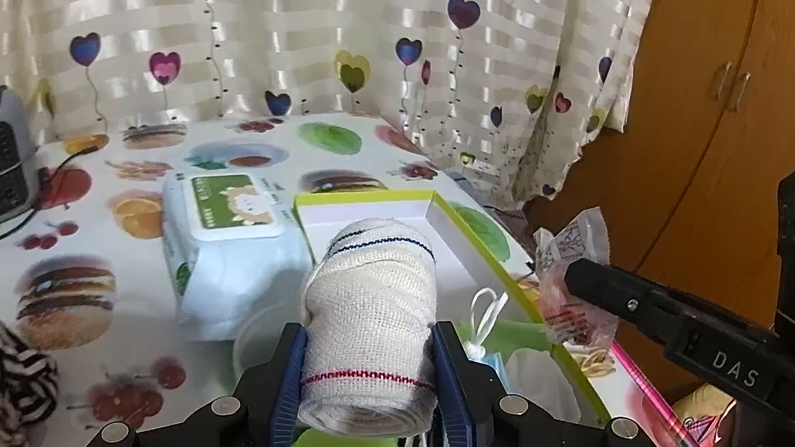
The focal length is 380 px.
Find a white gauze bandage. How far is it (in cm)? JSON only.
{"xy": [368, 376], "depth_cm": 9.6}
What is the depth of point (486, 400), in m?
0.079
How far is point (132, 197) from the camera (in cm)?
33.7
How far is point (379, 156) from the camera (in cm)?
50.3
